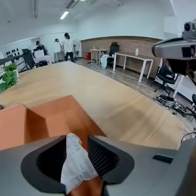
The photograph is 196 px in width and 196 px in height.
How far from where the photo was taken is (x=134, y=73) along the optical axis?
3270 mm

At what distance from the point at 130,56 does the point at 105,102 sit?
2.763 metres

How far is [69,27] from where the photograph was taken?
13.095 ft

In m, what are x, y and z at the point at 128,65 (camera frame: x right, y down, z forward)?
(1.397, -1.454, 3.372)

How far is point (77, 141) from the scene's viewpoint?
0.137 m

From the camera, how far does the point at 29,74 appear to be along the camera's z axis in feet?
1.816

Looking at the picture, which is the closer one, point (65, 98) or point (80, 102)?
point (65, 98)

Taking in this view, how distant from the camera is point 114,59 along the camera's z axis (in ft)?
9.602

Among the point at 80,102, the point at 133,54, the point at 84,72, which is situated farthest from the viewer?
the point at 133,54

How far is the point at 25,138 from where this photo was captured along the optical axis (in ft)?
0.278

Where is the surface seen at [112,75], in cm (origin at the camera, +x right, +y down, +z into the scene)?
(54.9, -80.8, 279.5)

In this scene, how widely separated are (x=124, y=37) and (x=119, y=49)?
589 millimetres

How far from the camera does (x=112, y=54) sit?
3.363 metres

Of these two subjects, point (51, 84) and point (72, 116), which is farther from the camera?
point (51, 84)

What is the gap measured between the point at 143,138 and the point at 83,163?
157mm

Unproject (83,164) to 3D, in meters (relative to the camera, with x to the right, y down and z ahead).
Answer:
(-0.018, 0.106, 0.099)

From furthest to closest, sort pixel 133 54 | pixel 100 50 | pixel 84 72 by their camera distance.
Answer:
1. pixel 100 50
2. pixel 133 54
3. pixel 84 72

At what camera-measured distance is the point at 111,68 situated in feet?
11.489

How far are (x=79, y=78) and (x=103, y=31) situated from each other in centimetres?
434.2

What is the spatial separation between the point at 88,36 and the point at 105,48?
1.453 m

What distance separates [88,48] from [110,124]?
5.583m

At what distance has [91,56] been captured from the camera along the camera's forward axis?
14.814 ft

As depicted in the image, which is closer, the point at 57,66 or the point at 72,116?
the point at 72,116
